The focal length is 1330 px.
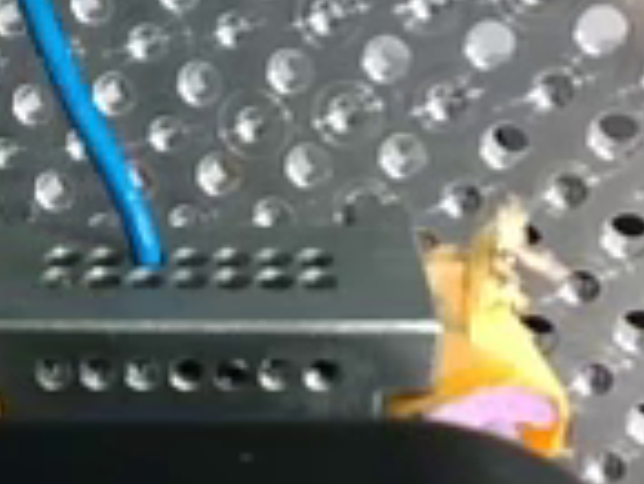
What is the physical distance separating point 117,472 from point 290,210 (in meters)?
0.20

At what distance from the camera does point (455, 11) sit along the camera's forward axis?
0.26 m

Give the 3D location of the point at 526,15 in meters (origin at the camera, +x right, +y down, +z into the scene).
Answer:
(0.038, -0.042, 0.252)

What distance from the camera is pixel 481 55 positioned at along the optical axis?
257 mm

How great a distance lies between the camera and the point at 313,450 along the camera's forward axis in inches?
3.48

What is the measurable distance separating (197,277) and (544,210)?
154mm

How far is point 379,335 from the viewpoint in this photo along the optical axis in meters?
0.12

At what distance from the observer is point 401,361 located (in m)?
0.12

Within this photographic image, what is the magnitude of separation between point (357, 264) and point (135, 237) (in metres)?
0.02

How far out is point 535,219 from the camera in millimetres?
266

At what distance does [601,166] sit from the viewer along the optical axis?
0.26m

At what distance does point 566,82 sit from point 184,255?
0.480 feet

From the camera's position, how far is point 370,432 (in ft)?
0.30

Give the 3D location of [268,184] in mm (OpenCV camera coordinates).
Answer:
(-11, -12, 279)

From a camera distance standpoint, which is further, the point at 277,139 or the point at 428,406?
the point at 277,139

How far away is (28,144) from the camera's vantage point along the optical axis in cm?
29.0

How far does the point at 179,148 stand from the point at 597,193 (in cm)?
8.5

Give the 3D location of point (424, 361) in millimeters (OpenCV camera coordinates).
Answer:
(9, 10, 117)
